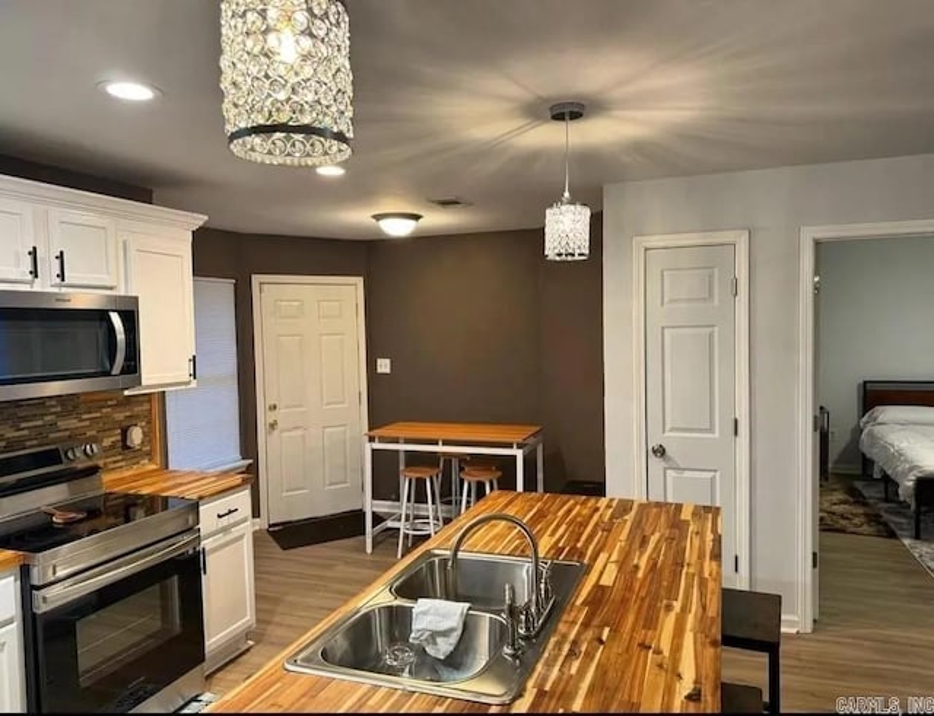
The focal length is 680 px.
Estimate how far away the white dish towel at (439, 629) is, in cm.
157.6
